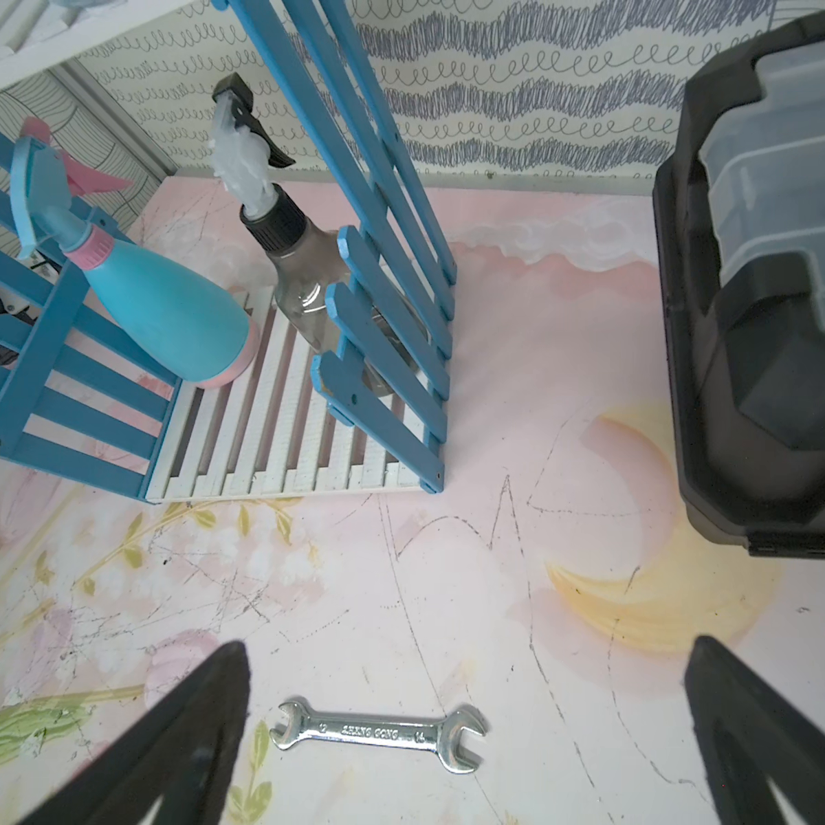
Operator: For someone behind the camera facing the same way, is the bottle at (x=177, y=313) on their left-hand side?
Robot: yes
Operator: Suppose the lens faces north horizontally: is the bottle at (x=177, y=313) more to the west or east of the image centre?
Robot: west
